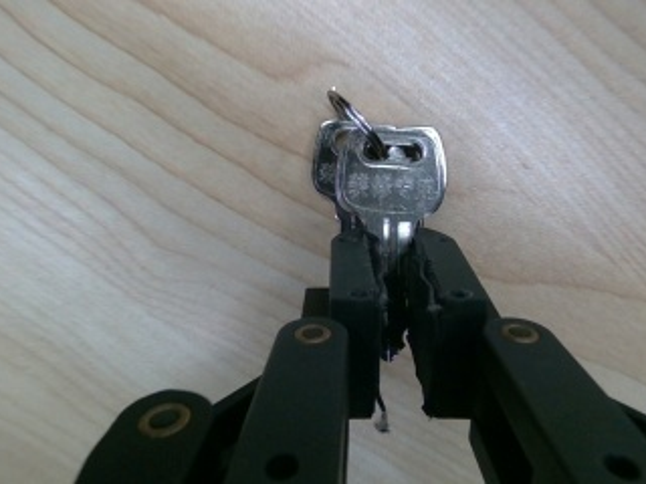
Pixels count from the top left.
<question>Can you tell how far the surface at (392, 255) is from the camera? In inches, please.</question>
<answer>Looks like 3.6 in.</answer>
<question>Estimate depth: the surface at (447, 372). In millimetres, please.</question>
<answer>Roughly 76 mm.</answer>
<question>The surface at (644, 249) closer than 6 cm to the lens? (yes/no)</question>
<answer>no</answer>
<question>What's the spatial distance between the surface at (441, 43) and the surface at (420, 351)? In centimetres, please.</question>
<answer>7.4 cm or so.</answer>
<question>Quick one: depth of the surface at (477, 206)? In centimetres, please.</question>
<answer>Roughly 11.3 cm.</answer>
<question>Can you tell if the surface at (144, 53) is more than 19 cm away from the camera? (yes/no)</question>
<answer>no</answer>
